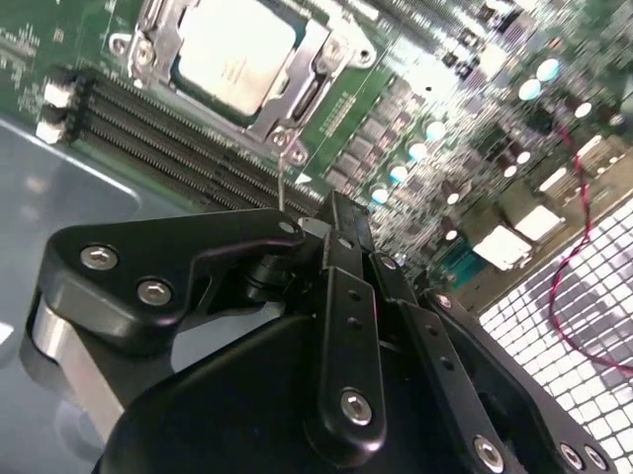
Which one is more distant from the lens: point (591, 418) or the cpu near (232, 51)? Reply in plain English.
Comparing point (591, 418) with the cpu near (232, 51), the object at greater depth is the cpu near (232, 51).
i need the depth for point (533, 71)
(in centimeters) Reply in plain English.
The distance between the lens and point (533, 71) is 16.6 cm.
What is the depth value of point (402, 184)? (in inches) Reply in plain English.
From the viewpoint of this photo, point (402, 184) is 8.0 in away.
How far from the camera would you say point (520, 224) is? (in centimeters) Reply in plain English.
The z-distance from the camera to point (520, 224) is 18.0 cm.
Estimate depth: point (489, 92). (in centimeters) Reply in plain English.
From the lens, point (489, 92) is about 17.5 cm away.
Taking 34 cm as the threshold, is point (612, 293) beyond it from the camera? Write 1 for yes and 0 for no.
0
